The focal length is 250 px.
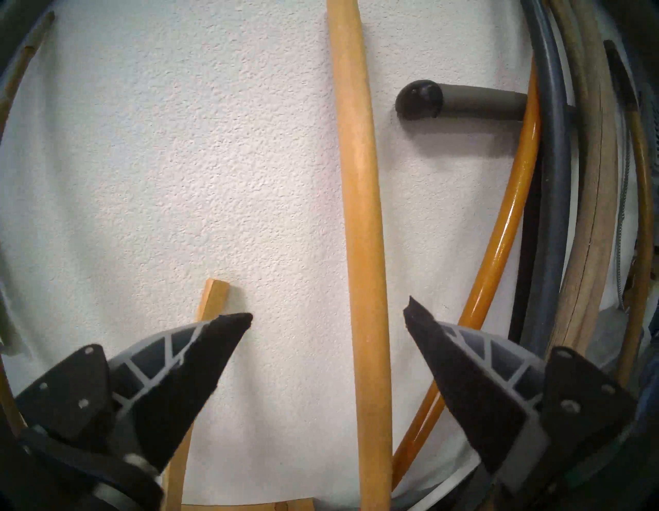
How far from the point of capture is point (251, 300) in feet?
0.939

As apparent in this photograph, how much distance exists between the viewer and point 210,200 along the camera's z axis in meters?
0.249

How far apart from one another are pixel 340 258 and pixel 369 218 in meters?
0.111

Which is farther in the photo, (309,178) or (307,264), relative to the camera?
(307,264)

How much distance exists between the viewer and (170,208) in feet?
0.796

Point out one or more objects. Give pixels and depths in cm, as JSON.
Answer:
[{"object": "slat", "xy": [360, 214], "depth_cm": 18.9}]

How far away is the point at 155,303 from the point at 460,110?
0.385 metres

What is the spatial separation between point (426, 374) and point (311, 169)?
13.73 inches

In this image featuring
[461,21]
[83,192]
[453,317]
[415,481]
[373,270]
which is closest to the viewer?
[373,270]

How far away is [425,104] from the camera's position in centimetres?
21.5

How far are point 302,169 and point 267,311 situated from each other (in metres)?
0.167

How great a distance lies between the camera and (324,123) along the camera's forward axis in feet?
0.819

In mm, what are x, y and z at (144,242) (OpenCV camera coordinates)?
(-192, -9, 246)

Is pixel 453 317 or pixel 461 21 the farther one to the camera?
pixel 453 317

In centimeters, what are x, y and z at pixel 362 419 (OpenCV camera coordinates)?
(3.0, 13.7, 19.0)

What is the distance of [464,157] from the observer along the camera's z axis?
0.290 metres

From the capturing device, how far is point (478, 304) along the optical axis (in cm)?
23.2

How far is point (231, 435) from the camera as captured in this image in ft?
1.086
